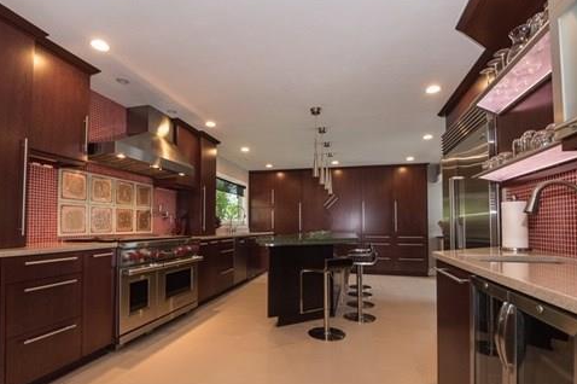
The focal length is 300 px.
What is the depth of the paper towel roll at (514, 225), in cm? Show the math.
Endpoints: (513, 200), (515, 251)
True size ~ 30.9 cm
Apparent size = sqrt((515 - 513)**2 + (251 - 200)**2) = 51 px
Distance from the camera = focal length * true size / apparent size = 300 * 30.9 / 51 = 181.8 cm
